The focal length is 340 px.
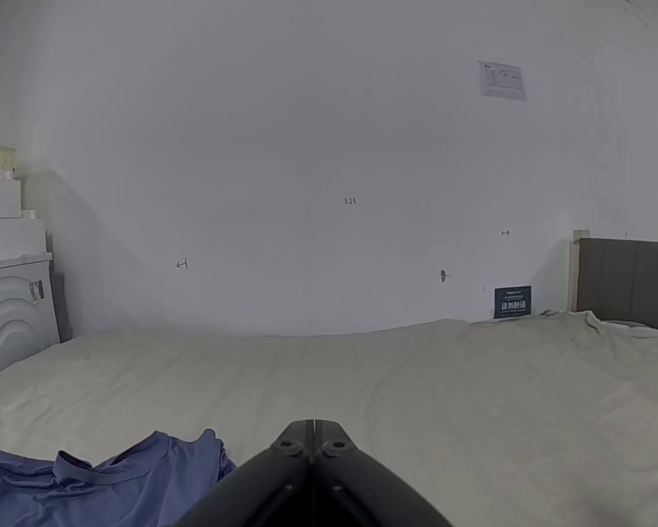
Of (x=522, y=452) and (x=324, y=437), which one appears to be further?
(x=522, y=452)

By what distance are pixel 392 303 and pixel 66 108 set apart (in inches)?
66.42

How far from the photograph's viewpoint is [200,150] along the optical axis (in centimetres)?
116.9

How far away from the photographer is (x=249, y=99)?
1.155 meters

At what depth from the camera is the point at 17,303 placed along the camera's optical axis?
2.825 ft

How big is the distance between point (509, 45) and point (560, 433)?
1.469 metres

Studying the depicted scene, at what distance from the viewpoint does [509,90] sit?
1155 millimetres

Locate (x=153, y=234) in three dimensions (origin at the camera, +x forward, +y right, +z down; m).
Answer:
(1.191, -0.681, -0.117)

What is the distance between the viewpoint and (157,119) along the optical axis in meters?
1.155

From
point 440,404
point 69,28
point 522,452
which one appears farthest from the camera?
point 69,28

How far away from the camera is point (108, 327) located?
121.9 centimetres

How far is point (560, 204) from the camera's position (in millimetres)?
1189

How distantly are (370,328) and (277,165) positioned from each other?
2.252 ft

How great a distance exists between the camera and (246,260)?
1.201 meters

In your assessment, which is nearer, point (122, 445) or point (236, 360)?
point (122, 445)

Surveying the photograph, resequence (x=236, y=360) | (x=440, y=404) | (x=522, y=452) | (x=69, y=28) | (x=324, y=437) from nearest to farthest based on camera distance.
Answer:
(x=324, y=437) → (x=522, y=452) → (x=440, y=404) → (x=236, y=360) → (x=69, y=28)

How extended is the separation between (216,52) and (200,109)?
0.258m

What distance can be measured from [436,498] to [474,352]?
566 millimetres

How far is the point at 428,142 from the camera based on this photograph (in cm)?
117.4

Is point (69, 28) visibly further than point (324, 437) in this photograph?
Yes

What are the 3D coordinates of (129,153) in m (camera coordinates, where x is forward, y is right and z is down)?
(1.164, -0.802, -0.456)

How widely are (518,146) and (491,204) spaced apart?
27.8 cm

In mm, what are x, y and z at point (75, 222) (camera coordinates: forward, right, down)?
(1183, -1091, -191)
